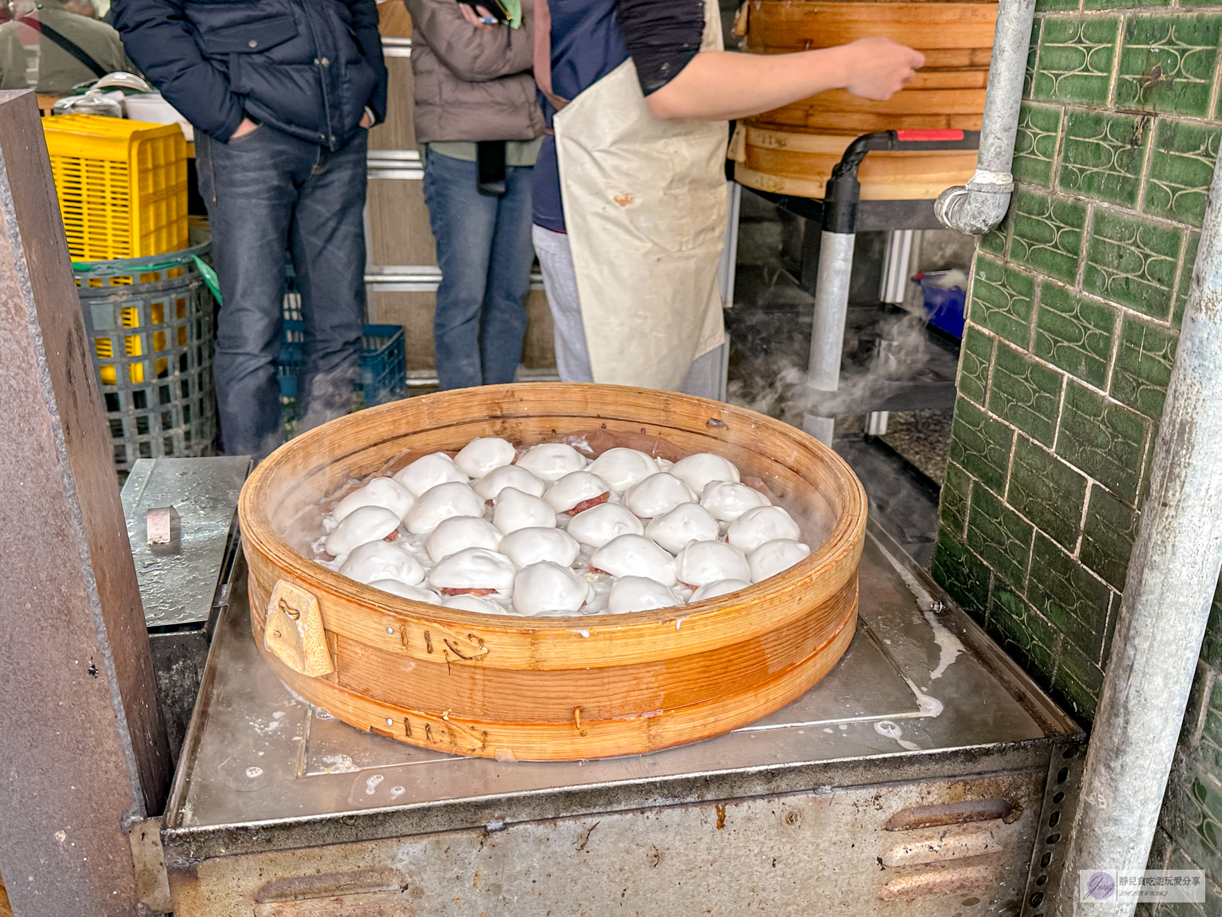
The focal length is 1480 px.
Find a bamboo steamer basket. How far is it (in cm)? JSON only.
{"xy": [547, 658], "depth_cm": 132.2}
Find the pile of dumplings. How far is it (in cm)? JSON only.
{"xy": [559, 529], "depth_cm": 155.5}
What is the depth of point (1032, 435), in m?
1.483
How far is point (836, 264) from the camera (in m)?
1.996
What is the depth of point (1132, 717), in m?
1.293
